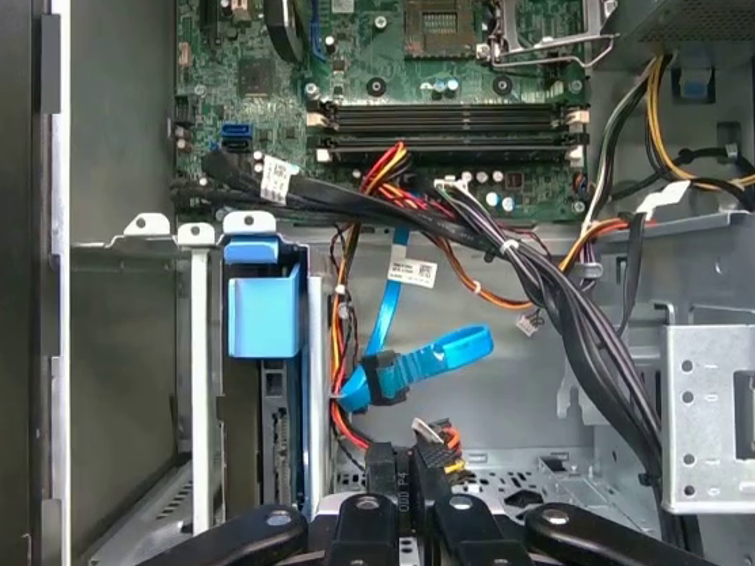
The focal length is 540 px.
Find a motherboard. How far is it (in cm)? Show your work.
Pixel: (353, 64)
Edge pixels: (177, 76), (584, 76)
Apparent size = 584 - 177 = 407 px
Physical size ≈ 24.3 cm
Depth = focal length × physical size / apparent size = 540 × 24.3 / 407 = 32.2 cm
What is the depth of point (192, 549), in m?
0.094
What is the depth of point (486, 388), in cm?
33.3
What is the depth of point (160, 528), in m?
0.214
